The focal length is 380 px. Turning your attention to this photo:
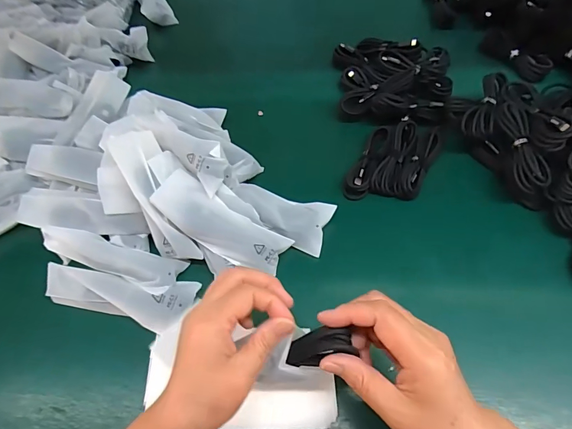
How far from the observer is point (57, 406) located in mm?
367

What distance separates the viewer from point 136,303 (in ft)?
1.263

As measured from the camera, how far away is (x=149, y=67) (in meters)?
0.652

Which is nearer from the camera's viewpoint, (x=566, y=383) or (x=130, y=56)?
(x=566, y=383)

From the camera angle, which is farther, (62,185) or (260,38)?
(260,38)

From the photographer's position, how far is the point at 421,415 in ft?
0.771

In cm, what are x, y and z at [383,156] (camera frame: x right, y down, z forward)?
(12.2, -7.3, 47.3)

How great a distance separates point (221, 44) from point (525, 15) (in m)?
0.490

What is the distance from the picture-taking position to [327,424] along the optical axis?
0.337 m

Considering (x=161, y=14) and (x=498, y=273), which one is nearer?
(x=498, y=273)

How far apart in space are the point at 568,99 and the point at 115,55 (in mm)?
655

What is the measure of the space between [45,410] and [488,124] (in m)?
0.566

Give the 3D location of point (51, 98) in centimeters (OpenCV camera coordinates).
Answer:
(-31.3, -15.4, 50.0)

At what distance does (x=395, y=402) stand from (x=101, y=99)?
0.486 m

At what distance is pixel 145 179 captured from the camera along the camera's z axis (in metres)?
0.399

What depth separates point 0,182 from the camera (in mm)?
481

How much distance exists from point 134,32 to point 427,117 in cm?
47.8

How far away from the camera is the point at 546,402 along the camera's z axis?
13.45 inches

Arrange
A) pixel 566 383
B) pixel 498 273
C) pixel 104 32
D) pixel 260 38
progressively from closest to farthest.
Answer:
1. pixel 566 383
2. pixel 498 273
3. pixel 104 32
4. pixel 260 38

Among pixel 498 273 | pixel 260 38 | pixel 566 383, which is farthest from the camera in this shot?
pixel 260 38

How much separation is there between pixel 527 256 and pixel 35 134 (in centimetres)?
61.5

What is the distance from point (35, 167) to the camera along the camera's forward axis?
46.9 centimetres

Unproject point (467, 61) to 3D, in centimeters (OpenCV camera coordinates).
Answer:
(28.7, -24.1, 59.2)
